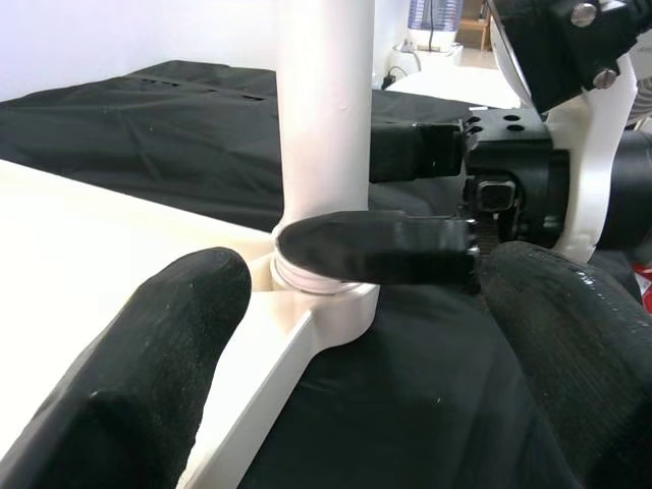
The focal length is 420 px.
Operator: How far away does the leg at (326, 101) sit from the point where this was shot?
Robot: 13.8 centimetres.
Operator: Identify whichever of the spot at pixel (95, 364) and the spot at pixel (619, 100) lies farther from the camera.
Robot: The spot at pixel (619, 100).
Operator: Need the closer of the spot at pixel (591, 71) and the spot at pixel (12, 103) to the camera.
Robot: The spot at pixel (591, 71).
